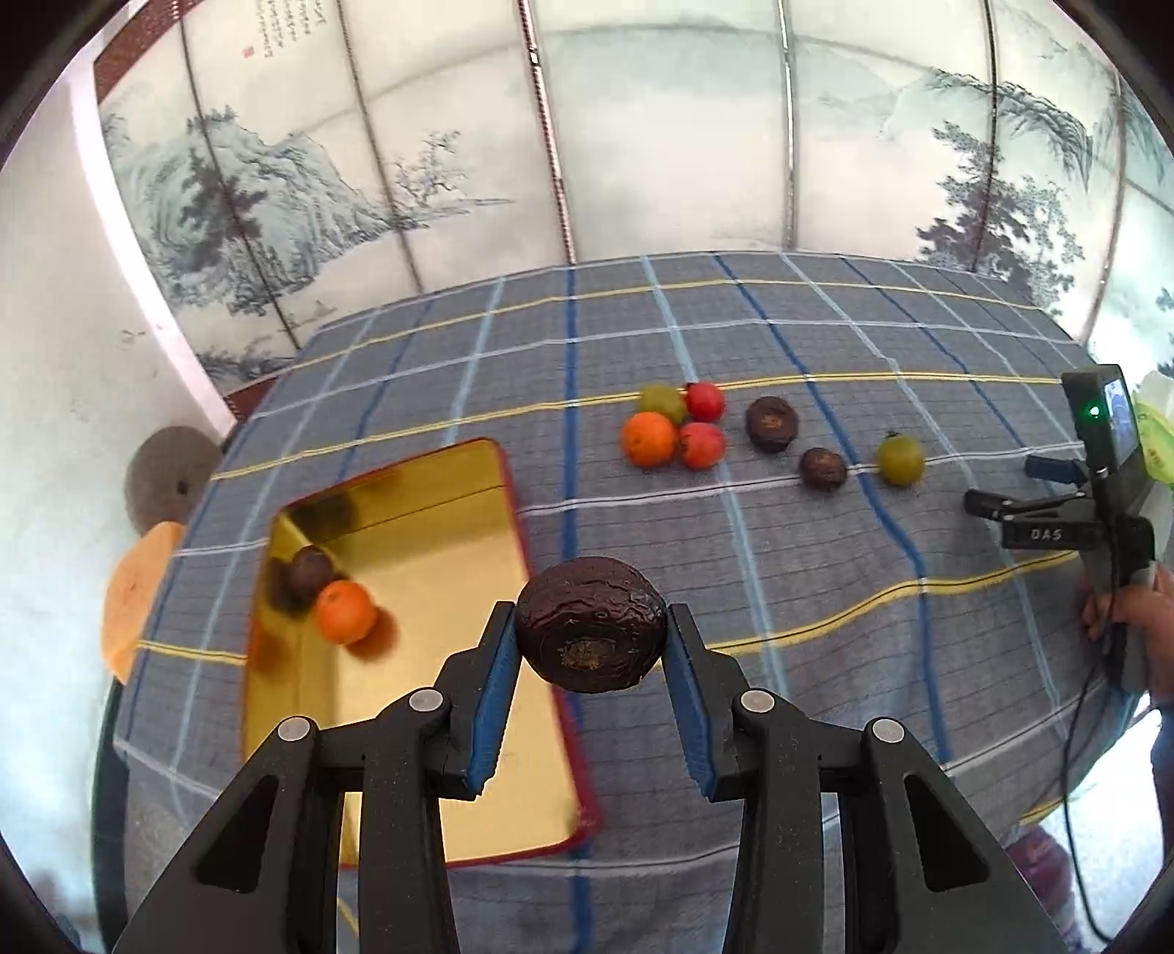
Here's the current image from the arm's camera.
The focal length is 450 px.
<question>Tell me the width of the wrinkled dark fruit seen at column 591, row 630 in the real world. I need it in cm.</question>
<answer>Looks like 3.7cm.</answer>
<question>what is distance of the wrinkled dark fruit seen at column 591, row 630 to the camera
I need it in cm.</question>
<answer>I'd estimate 10.2cm.</answer>
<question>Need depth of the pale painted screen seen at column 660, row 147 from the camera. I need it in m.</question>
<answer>Somewhere near 0.694m.</answer>
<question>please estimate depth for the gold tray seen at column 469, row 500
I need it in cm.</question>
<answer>Looks like 31.3cm.</answer>
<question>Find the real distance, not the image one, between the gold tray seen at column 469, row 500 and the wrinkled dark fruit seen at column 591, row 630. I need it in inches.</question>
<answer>Best guess: 9.0in.</answer>
